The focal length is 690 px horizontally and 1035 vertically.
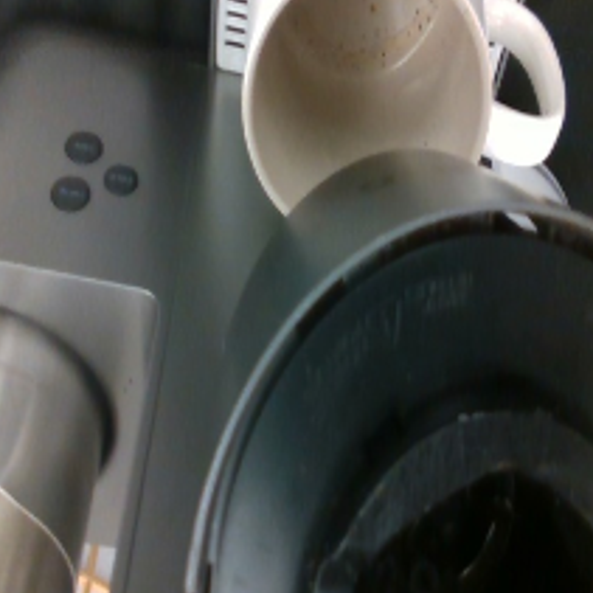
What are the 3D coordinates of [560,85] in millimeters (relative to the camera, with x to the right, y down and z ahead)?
(112, -60, 293)

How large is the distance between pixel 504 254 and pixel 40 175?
241mm

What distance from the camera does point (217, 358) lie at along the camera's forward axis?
269 mm

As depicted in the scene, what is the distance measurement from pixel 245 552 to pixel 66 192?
0.212m

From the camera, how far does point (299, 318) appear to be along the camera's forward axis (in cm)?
11.7

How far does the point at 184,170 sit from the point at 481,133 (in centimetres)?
13.6

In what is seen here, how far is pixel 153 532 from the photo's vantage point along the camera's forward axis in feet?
0.758

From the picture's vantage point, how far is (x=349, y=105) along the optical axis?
341 millimetres

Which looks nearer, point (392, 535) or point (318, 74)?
point (392, 535)

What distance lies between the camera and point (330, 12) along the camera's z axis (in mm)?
334

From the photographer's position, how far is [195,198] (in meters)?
0.314

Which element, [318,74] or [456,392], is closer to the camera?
[456,392]

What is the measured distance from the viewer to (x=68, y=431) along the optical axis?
0.977 ft

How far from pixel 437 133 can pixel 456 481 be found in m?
0.204

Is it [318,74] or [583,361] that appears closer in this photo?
[583,361]

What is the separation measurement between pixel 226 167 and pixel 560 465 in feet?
0.764

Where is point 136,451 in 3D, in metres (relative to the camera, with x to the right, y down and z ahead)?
(-0.057, 0.037, 0.247)

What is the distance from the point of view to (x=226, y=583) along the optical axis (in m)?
0.123

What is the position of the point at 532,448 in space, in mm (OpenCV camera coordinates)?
(39, 17, 115)

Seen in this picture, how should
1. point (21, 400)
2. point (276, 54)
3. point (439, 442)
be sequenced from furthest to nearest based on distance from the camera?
point (276, 54), point (21, 400), point (439, 442)

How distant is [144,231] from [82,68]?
0.086 metres

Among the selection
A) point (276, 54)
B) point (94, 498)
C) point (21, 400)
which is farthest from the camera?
point (94, 498)

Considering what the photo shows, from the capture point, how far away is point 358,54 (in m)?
0.343
